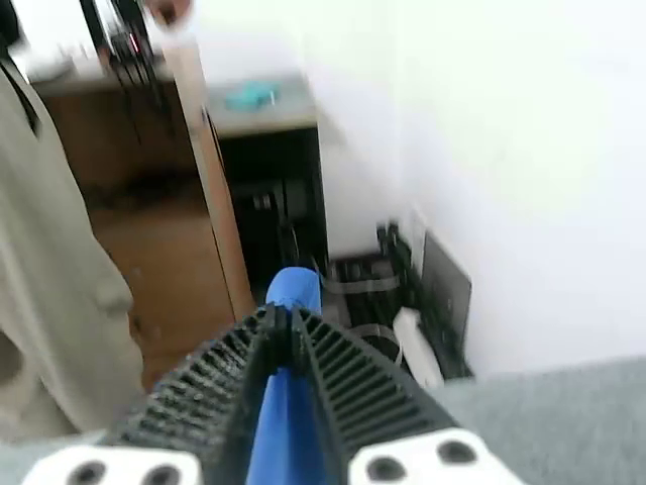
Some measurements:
**Question:** The spot at pixel [139, 255] vs the spot at pixel [562, 184]: is the first one nearer the camera?
a: No b: Yes
**Answer:** a

**Question:** The spot at pixel [580, 180] vs the spot at pixel [137, 153]: is the first one nearer the camera?
a: No b: Yes
**Answer:** b

**Question:** The spot at pixel [600, 430] vs the spot at pixel [472, 287]: is the first one nearer the camera?
a: Yes b: No
**Answer:** a

**Question:** Where along the depth axis is the spot at pixel [587, 44], counting from the camera?
a: 6.6 inches b: 12.2 inches c: 22.6 inches
**Answer:** c

**Question:** If I drew a straight line from the spot at pixel [580, 180] to the spot at pixel [600, 430], how long would it be?
a: 8.0 inches b: 14.6 inches
**Answer:** b

**Question:** Work out how far the spot at pixel [137, 153] is from the spot at pixel [139, 255].
a: 19.1 inches b: 6.0 inches c: 33.8 inches d: 10.7 inches
**Answer:** d

